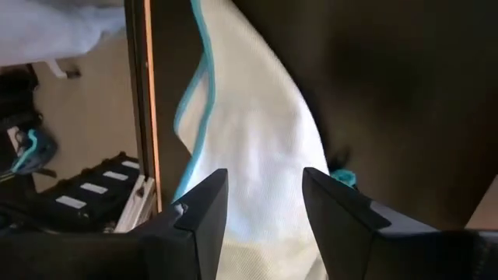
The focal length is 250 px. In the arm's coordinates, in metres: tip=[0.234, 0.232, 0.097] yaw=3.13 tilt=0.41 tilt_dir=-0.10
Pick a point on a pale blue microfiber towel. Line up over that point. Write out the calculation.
Pale blue microfiber towel: at (257, 148)
Where the gripper would land: (304, 138)
Offset right in the picture ~ -0.032 m
Offset up in the picture ~ -0.010 m
Picture right, in the arm's axes = (cos(yaw), sin(yaw)) = (cos(3.13), sin(3.13)) = (-1.000, 0.012)
Picture up, in the arm's axes = (-sin(yaw), cos(yaw)) = (-0.012, -1.000)
Move = offset right * picture right + offset up * picture up = -0.032 * (-1.000, 0.012) + (-0.010) * (-0.012, -1.000) = (0.032, 0.010) m
Goal = tip + move = (0.234, 0.232) + (0.032, 0.010) = (0.266, 0.242) m
Length of the move = sqrt(0.032**2 + 0.010**2) = 0.034 m
Lined up before moving (within 0.02 m)? 0.034 >= 0.02, so no
